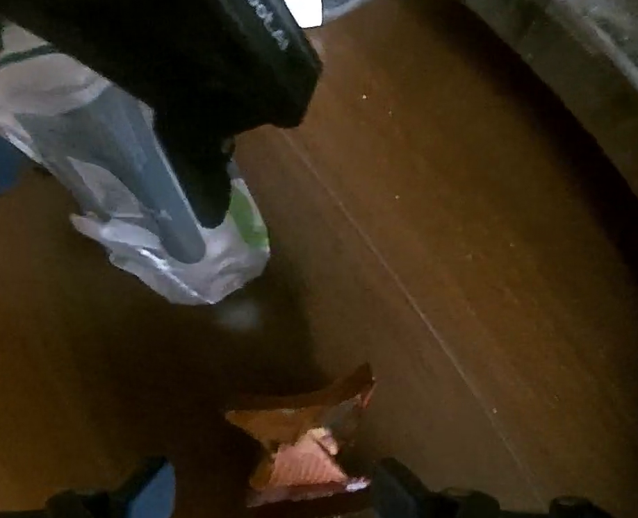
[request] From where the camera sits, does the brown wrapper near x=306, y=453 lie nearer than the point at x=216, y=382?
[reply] Yes.
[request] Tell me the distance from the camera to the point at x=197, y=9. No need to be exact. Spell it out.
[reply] Eighty-eight millimetres.
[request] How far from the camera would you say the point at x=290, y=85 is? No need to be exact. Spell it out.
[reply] One hundred five millimetres.
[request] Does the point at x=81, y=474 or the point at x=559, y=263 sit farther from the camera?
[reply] The point at x=559, y=263.
